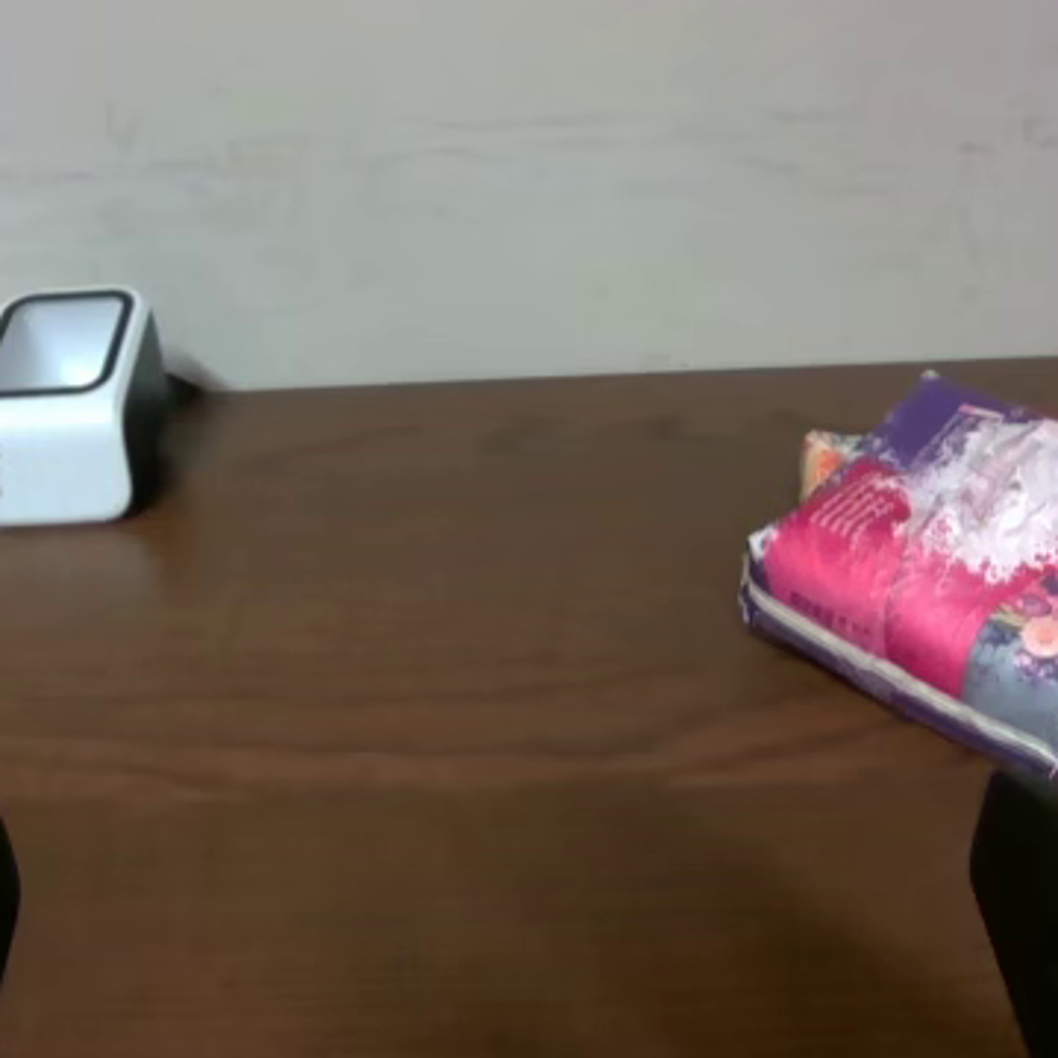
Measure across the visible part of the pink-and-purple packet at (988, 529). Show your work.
Actual span: about 12.0 cm
Opposite edges: (902, 709), (1042, 418)
Span in pixels = sqrt((1042 - 902)^2 + (709 - 418)^2) = 323 px
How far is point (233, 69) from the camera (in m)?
0.514
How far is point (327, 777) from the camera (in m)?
0.329
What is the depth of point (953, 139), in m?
0.533
